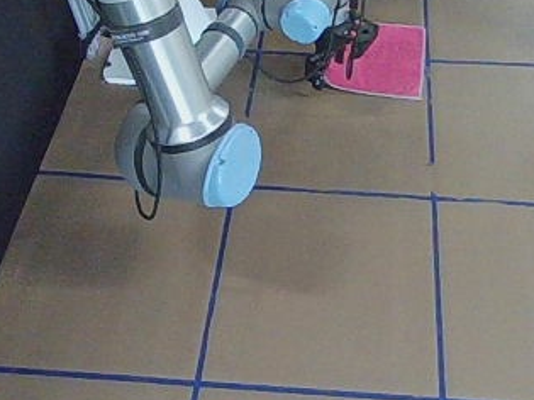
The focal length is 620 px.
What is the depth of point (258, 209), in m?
1.22
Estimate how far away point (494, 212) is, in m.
1.22
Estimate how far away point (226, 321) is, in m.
1.09
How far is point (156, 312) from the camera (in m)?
1.09
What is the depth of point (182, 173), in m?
0.84
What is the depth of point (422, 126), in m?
1.35
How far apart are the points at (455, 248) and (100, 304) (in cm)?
65.2
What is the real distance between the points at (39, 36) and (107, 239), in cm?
56.8
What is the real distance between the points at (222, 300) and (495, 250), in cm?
51.4
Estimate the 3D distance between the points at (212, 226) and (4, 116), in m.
0.52
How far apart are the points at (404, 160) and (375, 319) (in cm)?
36.8
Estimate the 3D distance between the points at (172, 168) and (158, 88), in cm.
11.9
